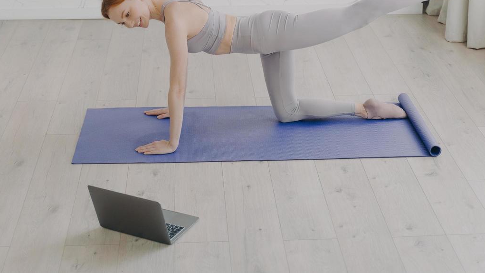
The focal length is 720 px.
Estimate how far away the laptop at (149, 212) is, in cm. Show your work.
Endpoints: (88, 191), (198, 219)
True size ≈ 36.0 cm
Apparent size = √((198 - 88)² + (219 - 191)²) = 114 px
Depth = focal length × true size / apparent size = 720 × 36.0 / 114 = 227.4 cm
